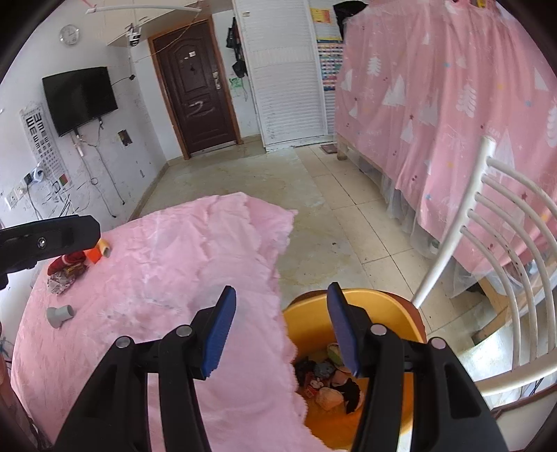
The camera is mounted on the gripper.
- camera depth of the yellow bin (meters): 0.28
